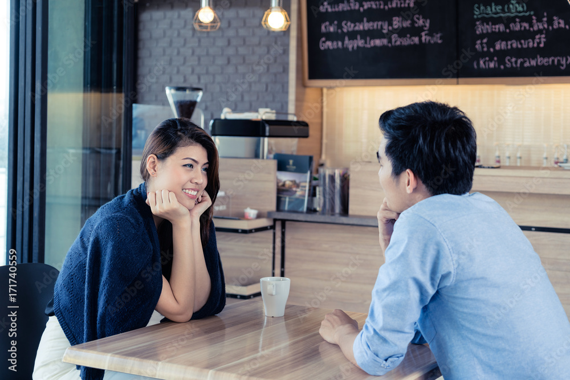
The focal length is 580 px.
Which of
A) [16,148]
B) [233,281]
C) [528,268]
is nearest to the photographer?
[528,268]

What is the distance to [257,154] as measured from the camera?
3.46 metres

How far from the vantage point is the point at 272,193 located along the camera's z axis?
3.36 meters

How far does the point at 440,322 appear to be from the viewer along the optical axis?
1170 mm

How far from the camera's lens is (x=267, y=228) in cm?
333

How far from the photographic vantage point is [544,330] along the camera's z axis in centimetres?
113

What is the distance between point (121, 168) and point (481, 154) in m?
2.56

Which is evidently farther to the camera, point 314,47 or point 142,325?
point 314,47

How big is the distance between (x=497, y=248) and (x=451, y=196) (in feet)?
0.44

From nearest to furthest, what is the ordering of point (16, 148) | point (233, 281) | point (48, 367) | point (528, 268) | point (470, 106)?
1. point (528, 268)
2. point (48, 367)
3. point (16, 148)
4. point (233, 281)
5. point (470, 106)

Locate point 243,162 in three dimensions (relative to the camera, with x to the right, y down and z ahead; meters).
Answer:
(-0.24, -0.16, 3.41)

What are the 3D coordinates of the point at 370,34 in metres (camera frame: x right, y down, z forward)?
(0.63, -1.14, 4.26)

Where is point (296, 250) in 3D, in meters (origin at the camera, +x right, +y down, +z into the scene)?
(0.07, 0.36, 3.41)

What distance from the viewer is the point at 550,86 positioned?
159 inches

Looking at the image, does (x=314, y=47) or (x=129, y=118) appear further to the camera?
(x=314, y=47)

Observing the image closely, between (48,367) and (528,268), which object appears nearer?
(528,268)

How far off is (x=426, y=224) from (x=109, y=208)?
86 centimetres

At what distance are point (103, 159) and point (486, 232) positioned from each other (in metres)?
2.80

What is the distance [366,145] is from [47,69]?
2486 mm

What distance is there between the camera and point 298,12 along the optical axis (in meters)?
4.40

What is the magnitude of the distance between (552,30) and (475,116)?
2.53 ft

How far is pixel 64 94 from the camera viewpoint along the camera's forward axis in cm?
317

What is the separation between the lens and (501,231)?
1.16m
